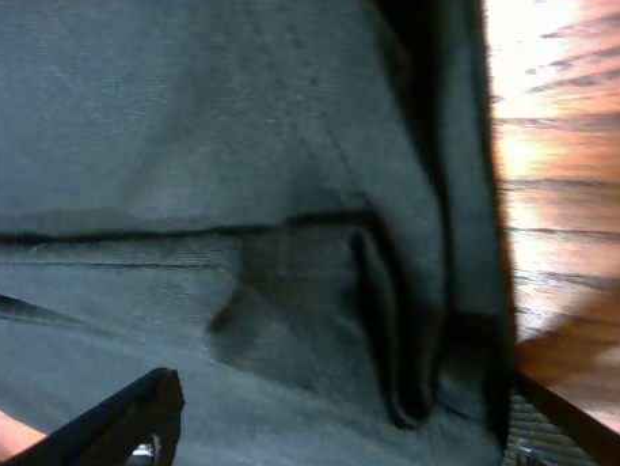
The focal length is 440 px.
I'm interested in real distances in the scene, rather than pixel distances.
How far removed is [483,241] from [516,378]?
3.0 centimetres

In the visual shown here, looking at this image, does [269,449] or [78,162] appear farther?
[269,449]

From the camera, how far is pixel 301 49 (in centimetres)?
7.4

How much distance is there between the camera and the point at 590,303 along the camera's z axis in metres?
0.075

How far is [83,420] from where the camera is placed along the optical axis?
70 millimetres

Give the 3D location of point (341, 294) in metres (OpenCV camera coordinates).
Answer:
(0.007, 0.013, 0.095)

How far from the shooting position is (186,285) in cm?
12.1

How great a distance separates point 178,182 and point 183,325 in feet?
0.155

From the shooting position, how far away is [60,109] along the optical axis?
0.376ft

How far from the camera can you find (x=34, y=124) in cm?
12.4

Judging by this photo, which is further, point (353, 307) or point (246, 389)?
point (246, 389)

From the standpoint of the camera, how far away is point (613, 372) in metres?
0.079

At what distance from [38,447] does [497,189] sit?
7.9cm

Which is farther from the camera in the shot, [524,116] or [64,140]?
[64,140]

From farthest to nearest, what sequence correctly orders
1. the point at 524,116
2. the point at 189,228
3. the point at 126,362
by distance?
the point at 126,362
the point at 189,228
the point at 524,116

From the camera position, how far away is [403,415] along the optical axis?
0.335 ft

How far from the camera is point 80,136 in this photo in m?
0.116

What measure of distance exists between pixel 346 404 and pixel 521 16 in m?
0.092

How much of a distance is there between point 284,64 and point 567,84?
45 mm

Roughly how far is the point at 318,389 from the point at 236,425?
51mm

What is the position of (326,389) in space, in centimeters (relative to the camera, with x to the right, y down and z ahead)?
(0.4, 4.0, 11.2)

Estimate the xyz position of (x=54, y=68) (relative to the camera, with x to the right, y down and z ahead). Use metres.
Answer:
(-0.060, -0.039, 0.107)

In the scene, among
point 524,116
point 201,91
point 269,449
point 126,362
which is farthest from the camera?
point 126,362
